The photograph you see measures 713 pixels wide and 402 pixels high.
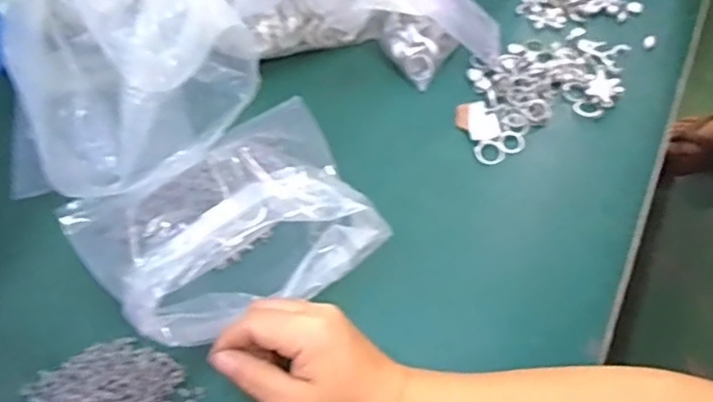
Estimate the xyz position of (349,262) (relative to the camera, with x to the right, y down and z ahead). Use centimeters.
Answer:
(-0.5, 4.3, 44.6)

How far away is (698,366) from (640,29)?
78.1 cm

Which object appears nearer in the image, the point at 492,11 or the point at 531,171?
the point at 531,171

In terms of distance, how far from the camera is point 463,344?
0.444 metres

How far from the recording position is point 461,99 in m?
0.561

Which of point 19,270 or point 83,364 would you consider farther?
point 19,270

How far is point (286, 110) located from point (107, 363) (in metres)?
0.251

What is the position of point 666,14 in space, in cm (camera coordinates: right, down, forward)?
(29.3, -17.6, 60.4)

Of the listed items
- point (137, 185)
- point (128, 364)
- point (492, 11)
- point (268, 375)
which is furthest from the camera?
point (492, 11)

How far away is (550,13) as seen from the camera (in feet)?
2.021

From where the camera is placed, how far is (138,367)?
436 mm

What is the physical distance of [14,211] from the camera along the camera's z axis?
54.0cm

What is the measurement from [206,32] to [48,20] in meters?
0.146

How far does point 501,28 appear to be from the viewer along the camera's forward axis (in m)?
0.608

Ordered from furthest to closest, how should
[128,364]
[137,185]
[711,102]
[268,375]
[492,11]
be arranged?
[711,102], [492,11], [137,185], [128,364], [268,375]

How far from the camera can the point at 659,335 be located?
116.3 cm

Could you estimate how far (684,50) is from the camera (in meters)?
0.578

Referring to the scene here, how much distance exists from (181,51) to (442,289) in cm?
27.5

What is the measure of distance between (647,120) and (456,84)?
162 mm

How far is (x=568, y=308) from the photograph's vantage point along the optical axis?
1.466 ft

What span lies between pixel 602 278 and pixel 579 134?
134 mm

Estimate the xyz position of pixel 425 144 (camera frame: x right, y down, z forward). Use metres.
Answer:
(0.058, -0.047, 0.539)

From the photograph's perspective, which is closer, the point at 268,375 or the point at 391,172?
the point at 268,375
